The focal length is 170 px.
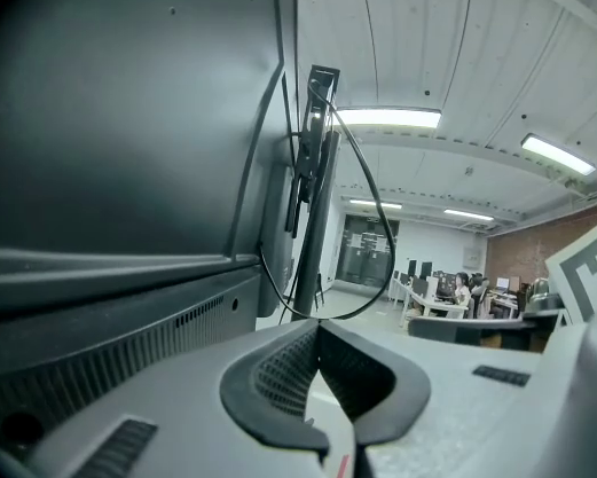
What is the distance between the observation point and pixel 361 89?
141.2 centimetres

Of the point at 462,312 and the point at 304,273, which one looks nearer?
the point at 304,273

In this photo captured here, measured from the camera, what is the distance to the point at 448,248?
3.94m

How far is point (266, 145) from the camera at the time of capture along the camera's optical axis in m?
0.27

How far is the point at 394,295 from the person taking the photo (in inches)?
182.02

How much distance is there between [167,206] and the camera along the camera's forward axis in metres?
0.10

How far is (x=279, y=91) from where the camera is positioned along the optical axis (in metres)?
0.25

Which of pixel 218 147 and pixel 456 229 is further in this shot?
pixel 456 229

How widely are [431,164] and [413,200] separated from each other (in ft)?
4.75

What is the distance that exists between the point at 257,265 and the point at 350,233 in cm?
503.3

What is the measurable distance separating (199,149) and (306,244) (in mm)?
348

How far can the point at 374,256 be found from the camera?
471.2 cm

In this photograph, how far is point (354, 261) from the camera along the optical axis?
4.94 meters

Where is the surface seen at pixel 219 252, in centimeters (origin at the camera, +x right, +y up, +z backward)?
(-8.3, -1.4, -17.4)

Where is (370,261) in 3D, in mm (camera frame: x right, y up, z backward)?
(2104, -680, -4752)

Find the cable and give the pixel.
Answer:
[392, 248]

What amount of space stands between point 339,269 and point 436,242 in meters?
3.02

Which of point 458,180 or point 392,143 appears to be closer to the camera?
point 392,143
